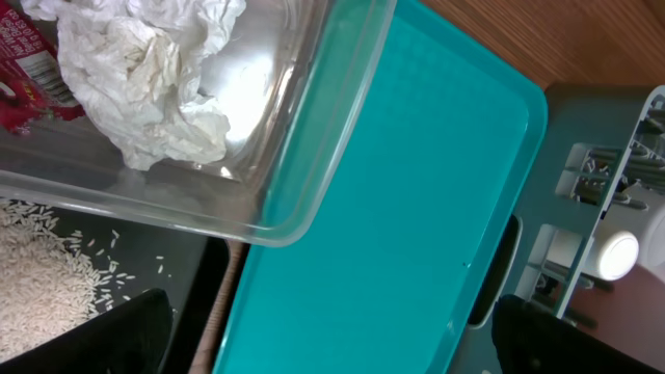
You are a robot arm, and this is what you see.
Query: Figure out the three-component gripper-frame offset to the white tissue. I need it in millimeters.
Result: Left 103 millimetres, up 63 millimetres, forward 120 millimetres.
